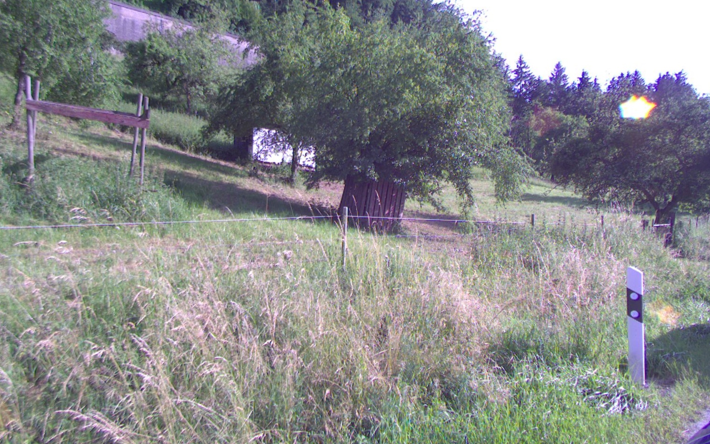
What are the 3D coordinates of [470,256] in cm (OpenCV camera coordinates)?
(174, 49, 723)

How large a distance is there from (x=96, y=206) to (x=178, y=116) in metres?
24.6

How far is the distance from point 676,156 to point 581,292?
2157cm

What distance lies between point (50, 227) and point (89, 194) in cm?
99

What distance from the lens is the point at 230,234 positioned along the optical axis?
7.80 meters

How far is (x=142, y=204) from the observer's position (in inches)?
298

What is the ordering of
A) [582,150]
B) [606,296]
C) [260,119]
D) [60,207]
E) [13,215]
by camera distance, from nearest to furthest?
1. [13,215]
2. [60,207]
3. [606,296]
4. [260,119]
5. [582,150]

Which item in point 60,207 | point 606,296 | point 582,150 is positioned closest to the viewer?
point 60,207

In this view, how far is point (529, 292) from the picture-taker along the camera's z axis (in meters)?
6.63

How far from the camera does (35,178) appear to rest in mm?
6690

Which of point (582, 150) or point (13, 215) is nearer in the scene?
point (13, 215)

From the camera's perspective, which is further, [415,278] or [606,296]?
[606,296]

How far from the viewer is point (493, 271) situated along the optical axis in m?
7.69

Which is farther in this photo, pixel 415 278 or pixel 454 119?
pixel 454 119

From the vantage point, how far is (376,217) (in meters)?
13.0

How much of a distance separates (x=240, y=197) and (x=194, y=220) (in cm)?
430

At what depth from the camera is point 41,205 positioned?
6.60m

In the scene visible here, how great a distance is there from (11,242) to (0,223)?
2.31 ft

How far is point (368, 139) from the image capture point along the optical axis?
40.1 feet

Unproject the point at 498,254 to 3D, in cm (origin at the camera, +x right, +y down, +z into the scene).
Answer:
(237, 52, 796)

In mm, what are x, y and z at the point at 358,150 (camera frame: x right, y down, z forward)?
(69, -1958, 13252)

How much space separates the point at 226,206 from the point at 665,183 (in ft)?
60.1

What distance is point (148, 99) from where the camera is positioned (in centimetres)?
734
